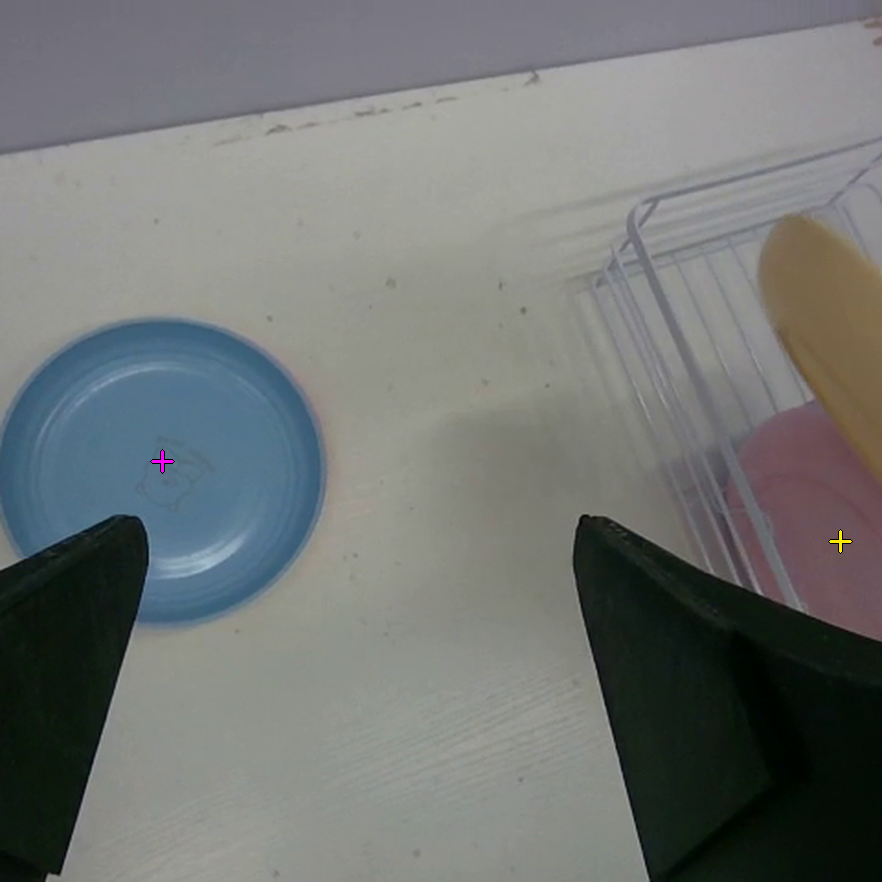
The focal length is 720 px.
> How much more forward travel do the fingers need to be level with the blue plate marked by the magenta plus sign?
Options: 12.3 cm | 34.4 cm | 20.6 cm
20.6 cm
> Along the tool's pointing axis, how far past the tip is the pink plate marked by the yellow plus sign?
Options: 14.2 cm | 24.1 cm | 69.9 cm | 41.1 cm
14.2 cm
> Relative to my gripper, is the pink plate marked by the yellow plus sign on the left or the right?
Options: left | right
right
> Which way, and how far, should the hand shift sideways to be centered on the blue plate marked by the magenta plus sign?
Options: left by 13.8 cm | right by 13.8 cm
left by 13.8 cm
